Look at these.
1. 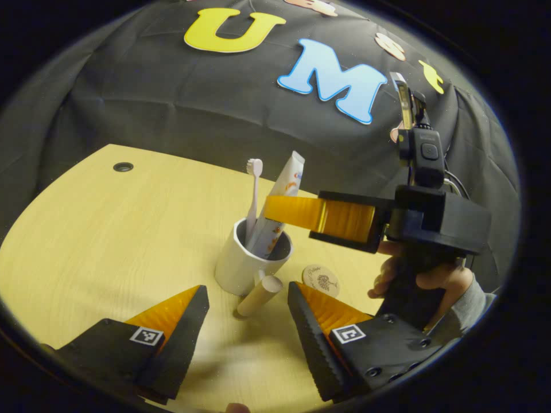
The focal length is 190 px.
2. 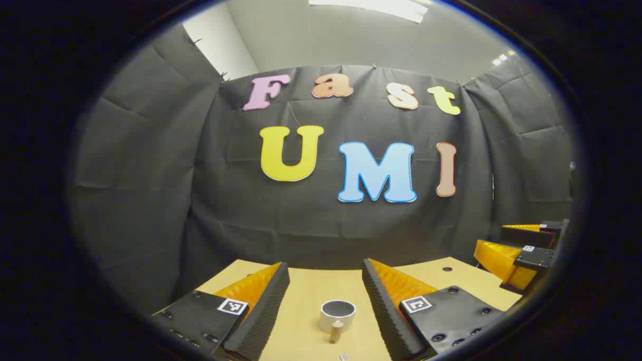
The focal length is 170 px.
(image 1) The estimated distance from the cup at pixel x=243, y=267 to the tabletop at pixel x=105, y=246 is 20.2 cm.
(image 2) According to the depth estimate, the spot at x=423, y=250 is 63.3 cm from the camera.
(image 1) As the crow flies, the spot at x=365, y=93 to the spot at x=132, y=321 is 81.7 cm.
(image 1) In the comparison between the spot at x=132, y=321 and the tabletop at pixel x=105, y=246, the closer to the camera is the spot at x=132, y=321.
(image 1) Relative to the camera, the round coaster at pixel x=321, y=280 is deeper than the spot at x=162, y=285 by 13.4 cm.
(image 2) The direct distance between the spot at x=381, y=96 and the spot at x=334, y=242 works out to 84.5 cm.
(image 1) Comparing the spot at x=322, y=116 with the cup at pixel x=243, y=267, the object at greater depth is the spot at x=322, y=116.
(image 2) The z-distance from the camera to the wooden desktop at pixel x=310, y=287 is 42.2 cm.
